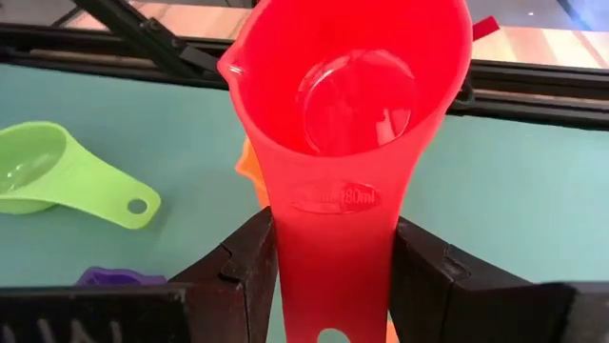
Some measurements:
Please tell me whether the point at column 364, row 330 or the point at column 186, row 198 is farther from the camera.
[a] the point at column 364, row 330
[b] the point at column 186, row 198
[b]

How much distance separates the camera from the point at column 32, row 94?
[a] 28.4 centimetres
[b] 61.5 centimetres
[a]

Is the point at column 113, row 56 farther from the camera than the point at column 277, row 170, or is it the other way around?
[a] the point at column 113, row 56
[b] the point at column 277, row 170
[a]

What is the depth value of the point at column 86, row 197?
[a] 18.6 centimetres
[b] 9.7 centimetres
[c] 35.5 centimetres
[a]

Depth to the point at column 25, row 234, please.
[a] 9.6 centimetres
[b] 13.7 centimetres
[c] 19.7 centimetres
[c]

Estimate the distance that separates the point at column 364, row 330 and the point at column 277, row 170.
[a] 3.3 centimetres
[b] 1.8 centimetres
[c] 5.9 centimetres
[d] 10.6 centimetres
[c]

